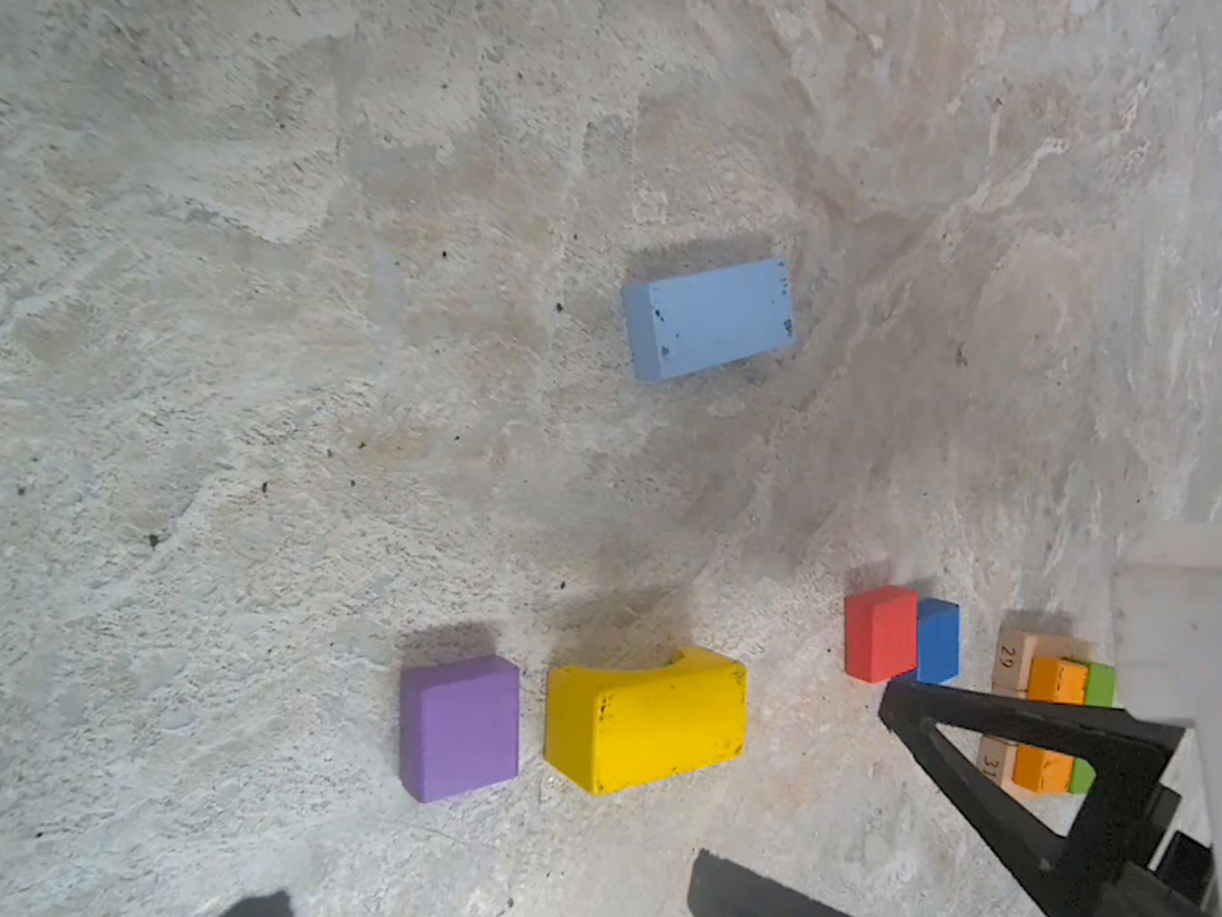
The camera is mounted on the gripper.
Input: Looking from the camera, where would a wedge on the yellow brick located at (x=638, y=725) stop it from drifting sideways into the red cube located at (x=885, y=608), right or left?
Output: right
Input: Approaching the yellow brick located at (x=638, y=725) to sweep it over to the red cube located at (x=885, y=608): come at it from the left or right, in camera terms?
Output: left
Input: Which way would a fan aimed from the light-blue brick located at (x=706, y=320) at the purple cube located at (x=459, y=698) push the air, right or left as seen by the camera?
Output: left
